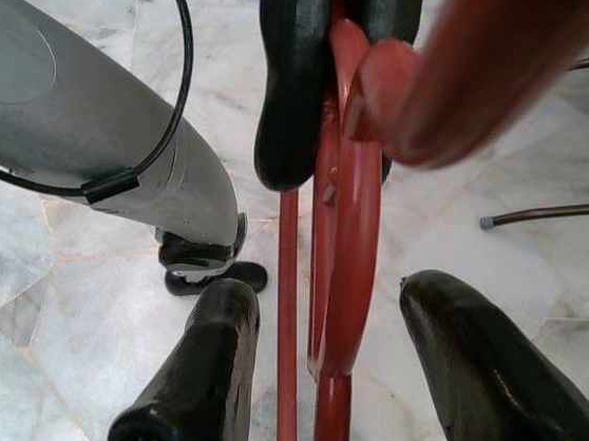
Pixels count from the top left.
Between the point at 356,129 and the point at 106,243, how far is it?
A. 47.9 cm
B. 29.9 cm
C. 76.9 cm
D. 18.6 cm
C
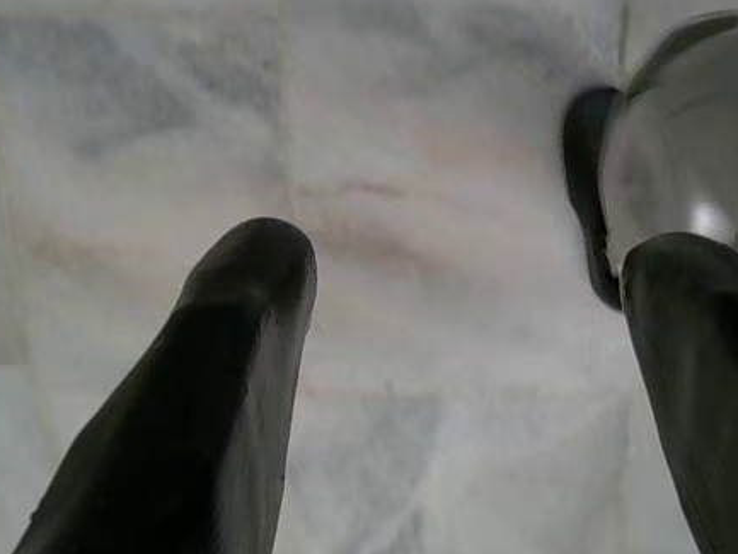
Between the point at 568,195 and the point at 304,251, how far is it?
A. 51.3 cm
B. 23.5 cm
C. 15.9 cm
D. 34.7 cm
A
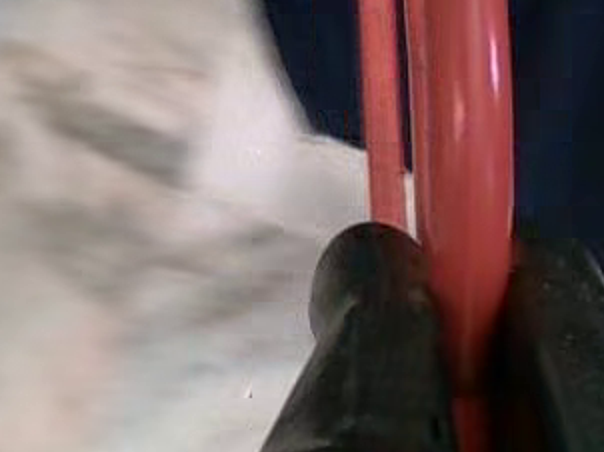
Between the point at 129,191 and the point at 467,137, how far is it?
A. 90.8 cm
B. 266.5 cm
C. 155.6 cm
D. 53.0 cm
A
